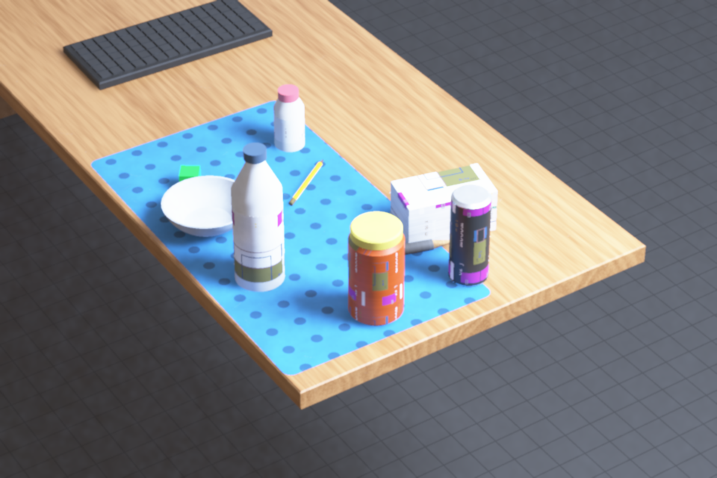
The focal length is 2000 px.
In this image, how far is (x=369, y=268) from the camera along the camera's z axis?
2.506m

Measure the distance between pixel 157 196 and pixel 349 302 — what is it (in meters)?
0.380

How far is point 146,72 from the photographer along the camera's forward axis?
3.052m

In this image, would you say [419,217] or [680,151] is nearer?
[419,217]

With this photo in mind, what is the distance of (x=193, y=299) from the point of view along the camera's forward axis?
11.960ft

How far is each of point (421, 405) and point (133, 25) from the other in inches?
32.09

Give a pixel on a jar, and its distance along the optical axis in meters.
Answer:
(376, 269), 2.505 meters

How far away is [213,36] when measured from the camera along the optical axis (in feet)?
10.239

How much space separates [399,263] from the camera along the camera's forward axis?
99.12 inches

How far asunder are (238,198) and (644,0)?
2.182 metres

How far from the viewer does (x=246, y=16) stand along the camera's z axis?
10.389 ft

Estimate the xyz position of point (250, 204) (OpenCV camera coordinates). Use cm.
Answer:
(-13.7, -4.4, 254.2)

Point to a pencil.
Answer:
(305, 184)

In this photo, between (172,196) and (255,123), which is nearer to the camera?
(172,196)

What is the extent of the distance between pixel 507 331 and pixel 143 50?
89.3cm

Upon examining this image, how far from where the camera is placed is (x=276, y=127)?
113.12 inches

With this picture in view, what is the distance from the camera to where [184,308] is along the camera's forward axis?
362.4 cm

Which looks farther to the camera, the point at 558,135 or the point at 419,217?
the point at 558,135

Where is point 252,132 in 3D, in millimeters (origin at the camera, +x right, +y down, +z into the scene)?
(-156, -156, 2930)
